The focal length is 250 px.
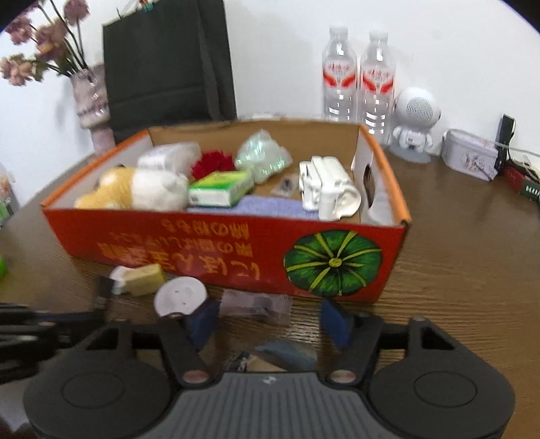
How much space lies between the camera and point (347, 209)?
0.23 metres

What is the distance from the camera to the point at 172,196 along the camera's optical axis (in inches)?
9.52

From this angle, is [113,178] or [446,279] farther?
[113,178]

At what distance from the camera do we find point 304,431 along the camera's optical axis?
1.52 inches

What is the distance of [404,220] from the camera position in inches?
4.87

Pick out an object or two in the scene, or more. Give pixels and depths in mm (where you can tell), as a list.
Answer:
- white robot speaker (415,125): 342 mm
- green packet (219,189): 235 mm
- black paper bag (169,61): 322 mm
- tin (471,159): 327 mm
- clear plastic packet (257,306)
- yellow sponge block (145,279): 175 mm

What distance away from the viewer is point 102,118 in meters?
0.42

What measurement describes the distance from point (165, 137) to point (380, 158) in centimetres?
31.6

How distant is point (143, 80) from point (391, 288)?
0.50 m

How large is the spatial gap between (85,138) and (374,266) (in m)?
0.88

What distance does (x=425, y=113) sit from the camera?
31.4cm

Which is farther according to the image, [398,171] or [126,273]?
[398,171]

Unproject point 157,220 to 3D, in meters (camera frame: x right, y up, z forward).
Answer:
(-0.073, 0.015, 0.150)

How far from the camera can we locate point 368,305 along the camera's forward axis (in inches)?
6.65

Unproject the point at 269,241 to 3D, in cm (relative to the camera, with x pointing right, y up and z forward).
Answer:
(-0.1, 0.1, 14.4)

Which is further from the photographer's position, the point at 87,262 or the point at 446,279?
the point at 87,262

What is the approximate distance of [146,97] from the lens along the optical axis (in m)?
0.37
